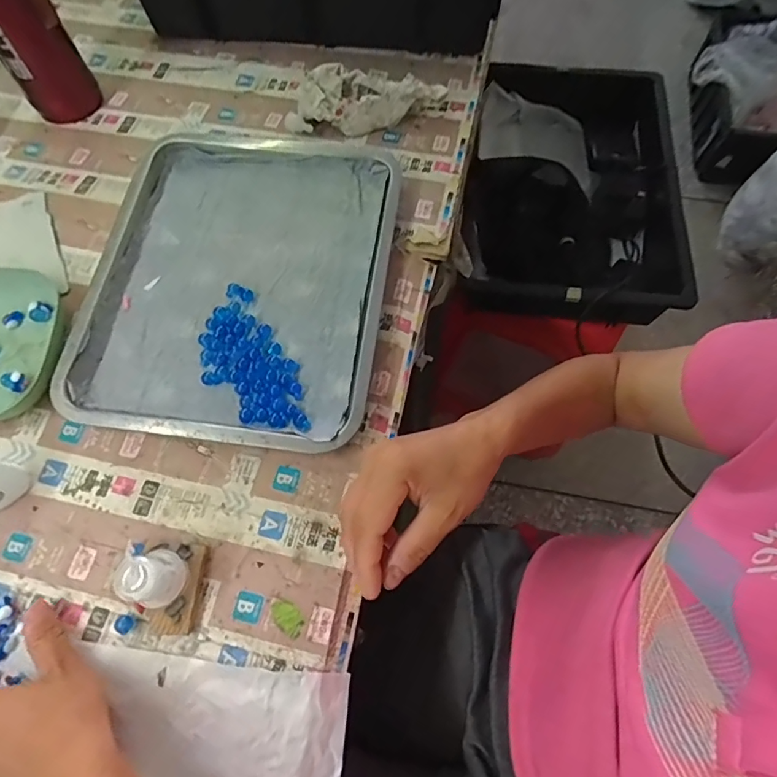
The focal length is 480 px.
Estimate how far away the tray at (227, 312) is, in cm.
45.2
